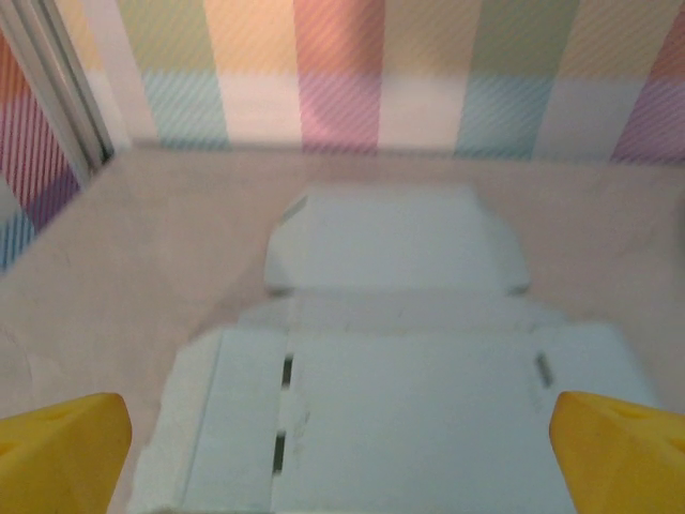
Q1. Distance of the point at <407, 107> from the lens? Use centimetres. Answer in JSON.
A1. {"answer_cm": 45.2}

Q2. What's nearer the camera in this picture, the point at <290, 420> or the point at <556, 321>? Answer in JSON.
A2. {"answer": "point at <290, 420>"}

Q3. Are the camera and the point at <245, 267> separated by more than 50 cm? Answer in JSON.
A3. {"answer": false}

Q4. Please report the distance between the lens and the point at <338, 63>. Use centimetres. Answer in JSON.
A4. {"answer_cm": 42.8}

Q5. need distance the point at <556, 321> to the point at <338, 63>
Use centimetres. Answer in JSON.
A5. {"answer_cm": 32.1}

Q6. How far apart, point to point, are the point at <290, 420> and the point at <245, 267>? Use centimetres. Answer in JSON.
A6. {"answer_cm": 15.1}

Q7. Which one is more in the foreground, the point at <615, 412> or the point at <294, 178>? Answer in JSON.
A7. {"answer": "point at <615, 412>"}

